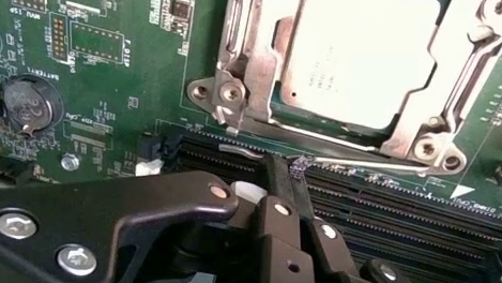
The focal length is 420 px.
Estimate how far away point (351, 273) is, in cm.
10.9
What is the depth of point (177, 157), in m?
0.162
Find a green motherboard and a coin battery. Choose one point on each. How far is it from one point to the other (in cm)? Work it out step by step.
Green motherboard: at (120, 47), depth ≈ 15.1 cm
Coin battery: at (28, 104), depth ≈ 16.4 cm
Gap across the image ≈ 4.3 cm
Depth gap = 16.4 − 15.1 = 1.3 cm
Distance = √(gap across the image² + depth gap²) = √(4.3² + 1.3²) = 4.5 cm
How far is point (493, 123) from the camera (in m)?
0.140
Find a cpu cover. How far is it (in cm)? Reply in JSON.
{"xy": [464, 58], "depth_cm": 12.6}
